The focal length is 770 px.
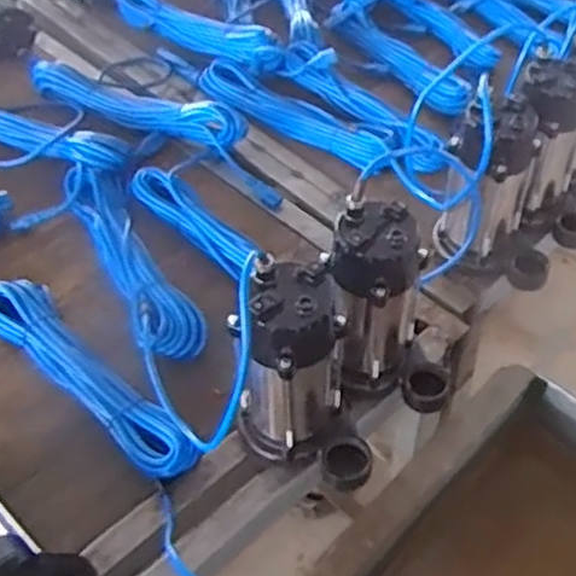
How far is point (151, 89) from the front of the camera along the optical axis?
132.5cm

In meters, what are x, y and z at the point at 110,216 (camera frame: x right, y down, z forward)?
(-0.234, -0.095, 1.088)

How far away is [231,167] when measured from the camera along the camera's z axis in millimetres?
1166

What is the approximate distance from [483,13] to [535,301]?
2.646 ft

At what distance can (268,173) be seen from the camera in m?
1.199

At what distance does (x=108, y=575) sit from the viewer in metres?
0.790

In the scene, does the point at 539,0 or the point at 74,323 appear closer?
the point at 74,323

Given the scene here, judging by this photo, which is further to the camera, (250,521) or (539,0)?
(539,0)

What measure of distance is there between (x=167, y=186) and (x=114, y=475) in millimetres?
436

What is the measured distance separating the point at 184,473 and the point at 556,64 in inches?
26.53

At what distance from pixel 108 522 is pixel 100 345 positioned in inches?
9.56

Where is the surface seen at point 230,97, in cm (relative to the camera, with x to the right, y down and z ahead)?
(-8.8, -30.9, 129.0)

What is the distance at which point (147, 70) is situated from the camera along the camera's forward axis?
134.5 centimetres

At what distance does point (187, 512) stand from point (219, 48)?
2.592 ft

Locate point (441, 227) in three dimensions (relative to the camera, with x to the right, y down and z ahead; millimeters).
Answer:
(213, -82, 1045)

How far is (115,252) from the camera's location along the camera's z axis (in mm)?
1032

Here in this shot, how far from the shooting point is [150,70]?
4.422 feet

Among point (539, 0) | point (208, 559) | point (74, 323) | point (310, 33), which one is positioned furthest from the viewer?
point (539, 0)

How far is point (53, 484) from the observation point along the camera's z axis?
835 millimetres

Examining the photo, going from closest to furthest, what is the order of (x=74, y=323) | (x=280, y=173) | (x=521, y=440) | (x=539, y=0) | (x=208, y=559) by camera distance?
(x=208, y=559)
(x=521, y=440)
(x=74, y=323)
(x=280, y=173)
(x=539, y=0)

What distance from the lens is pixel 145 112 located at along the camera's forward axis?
1276 millimetres

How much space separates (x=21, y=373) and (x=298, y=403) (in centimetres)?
34.6
